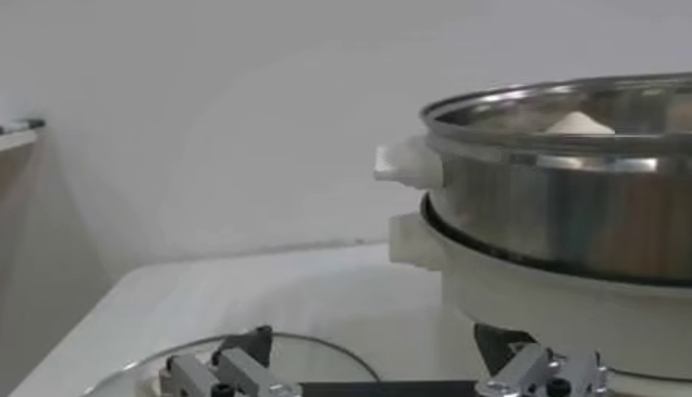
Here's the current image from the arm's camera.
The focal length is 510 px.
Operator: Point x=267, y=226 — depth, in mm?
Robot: 730
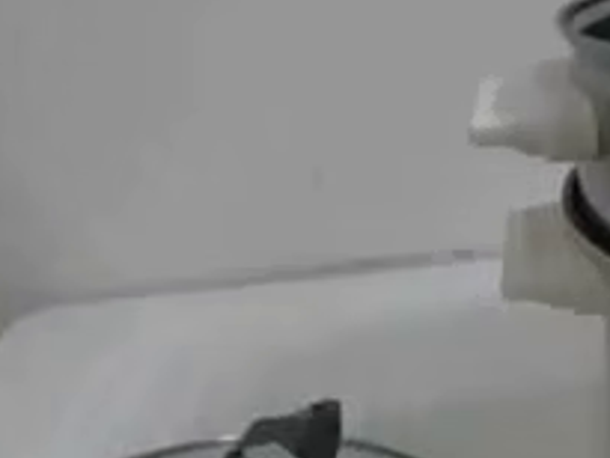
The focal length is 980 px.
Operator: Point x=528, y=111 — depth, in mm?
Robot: 339
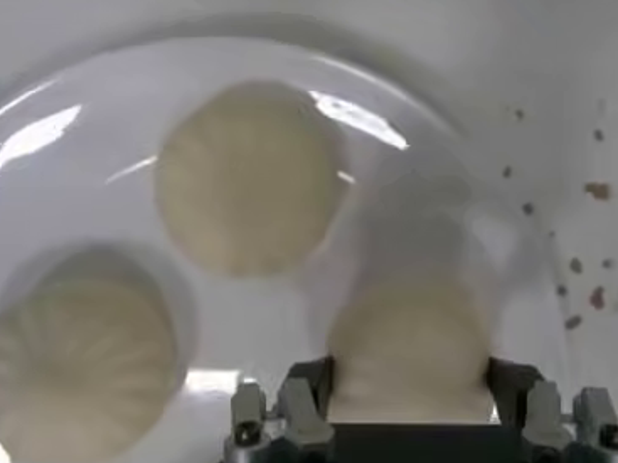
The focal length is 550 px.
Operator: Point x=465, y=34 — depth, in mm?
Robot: 290
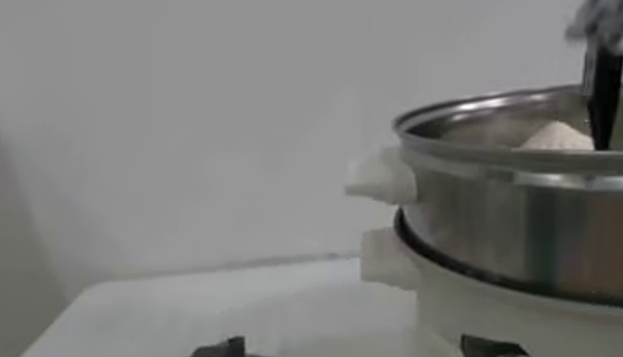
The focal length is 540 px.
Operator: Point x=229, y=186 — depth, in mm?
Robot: 717
